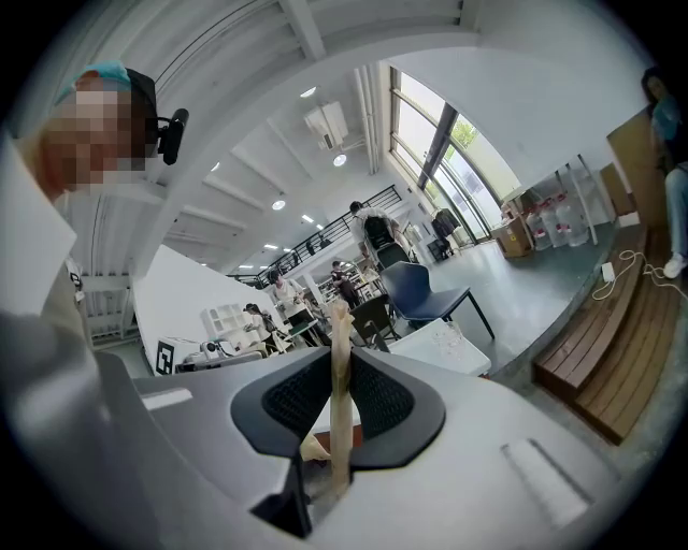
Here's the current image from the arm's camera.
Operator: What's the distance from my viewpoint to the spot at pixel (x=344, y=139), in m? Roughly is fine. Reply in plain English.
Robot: Approximately 4.8 meters.
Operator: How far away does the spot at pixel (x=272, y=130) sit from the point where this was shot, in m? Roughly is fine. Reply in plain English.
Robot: It's roughly 3.7 meters from the lens.
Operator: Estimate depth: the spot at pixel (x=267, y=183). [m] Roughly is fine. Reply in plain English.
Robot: About 5.5 meters from the camera.
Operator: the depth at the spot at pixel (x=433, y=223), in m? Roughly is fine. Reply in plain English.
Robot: 4.3 meters or so.
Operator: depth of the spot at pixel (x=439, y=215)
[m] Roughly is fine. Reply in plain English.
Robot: It's roughly 4.0 meters from the lens.
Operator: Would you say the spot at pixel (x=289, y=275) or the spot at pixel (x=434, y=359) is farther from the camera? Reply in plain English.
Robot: The spot at pixel (x=289, y=275) lies farther out.
